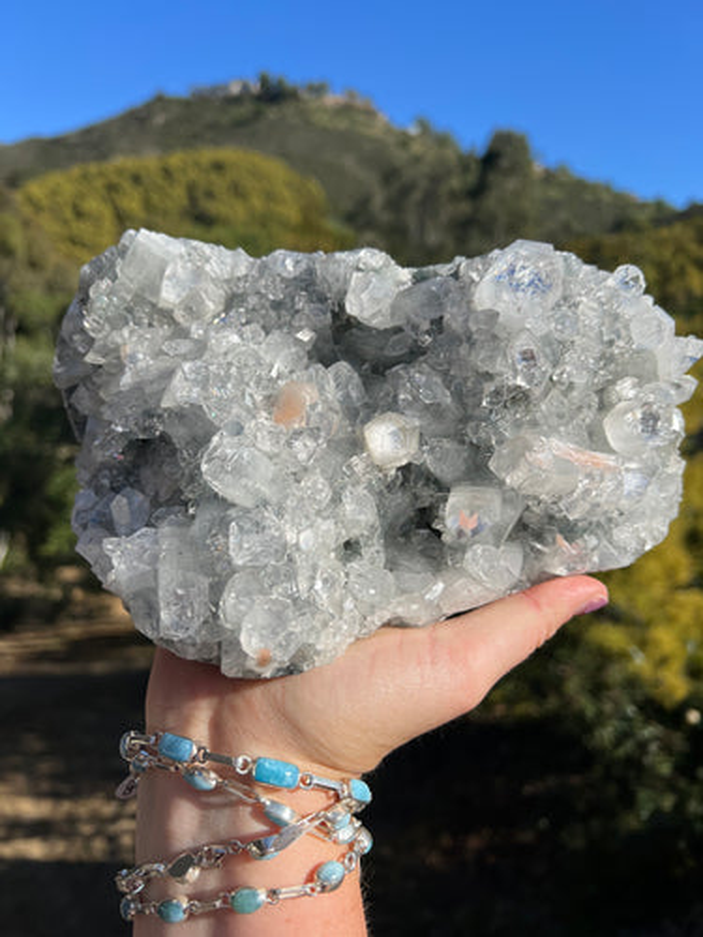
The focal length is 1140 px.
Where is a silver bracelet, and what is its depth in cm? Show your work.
Position in the image: (257, 847)
Opposite edges: (117, 795), (368, 831)
Apparent size = √((368 - 117)² + (831 - 795)²) = 254 px
Physical size ≈ 6.5 cm
Distance from the camera = focal length × physical size / apparent size = 1140 × 6.5 / 254 = 29.2 cm
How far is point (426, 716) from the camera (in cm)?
30.7
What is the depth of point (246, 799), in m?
0.29
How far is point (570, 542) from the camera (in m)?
0.33
